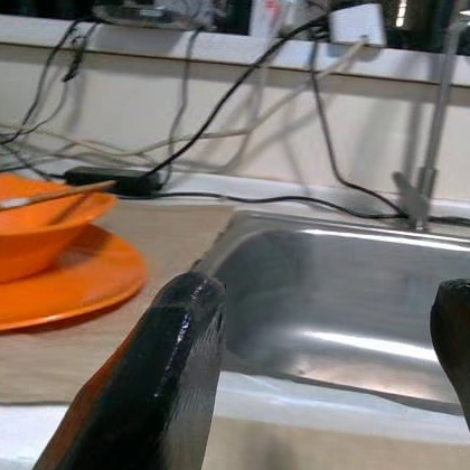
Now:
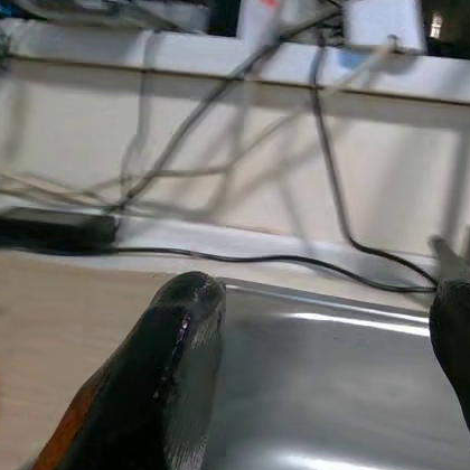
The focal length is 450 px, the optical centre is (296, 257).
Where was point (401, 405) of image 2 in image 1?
[376, 291]
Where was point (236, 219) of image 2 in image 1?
[251, 171]
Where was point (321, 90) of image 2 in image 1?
[317, 73]
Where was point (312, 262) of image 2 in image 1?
[310, 200]
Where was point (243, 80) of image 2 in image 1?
[259, 66]
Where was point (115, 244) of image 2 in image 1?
[161, 191]
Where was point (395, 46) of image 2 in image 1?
[366, 42]
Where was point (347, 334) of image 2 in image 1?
[338, 242]
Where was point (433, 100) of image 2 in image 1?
[393, 79]
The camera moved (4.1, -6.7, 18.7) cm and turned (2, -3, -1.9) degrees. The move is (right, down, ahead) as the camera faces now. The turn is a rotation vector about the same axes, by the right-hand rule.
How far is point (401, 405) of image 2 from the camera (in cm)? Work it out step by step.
Match in image 1: (376, 291)
Lens distortion: small
Corrected for the turn = (376, 291) rotated by (-2, 3, 1.9) degrees = (399, 310)
Parallax in y = 310 - 405 = -95 px
Pixels from centre = 310 - 257 = 53 px
Depth = (focal length * move down - pixels from centre * move ahead) / parallax = (450 * (-6.7) - 53 * 18.7) / (-95) = (-3015 - 991.1) / (-95) = -4006.1 / (-95) = 42.2 cm
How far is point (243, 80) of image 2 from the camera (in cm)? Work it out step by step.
Match in image 1: (259, 66)
Lens distortion: small
Corrected for the turn = (259, 66) rotated by (-2, 3, 1.9) degrees = (289, 84)
Parallax in x = 289 - 243 = 46 px
Pixels from centre = 289 - 296 = -7 px
Depth = (focal length * move right - pixels from centre * move ahead) / parallax = (450 * 4.1 - (-7) * 18.7) / 46 = (1845 - (-130.9)) / 46 = 1975.9 / 46 = 43.0 cm
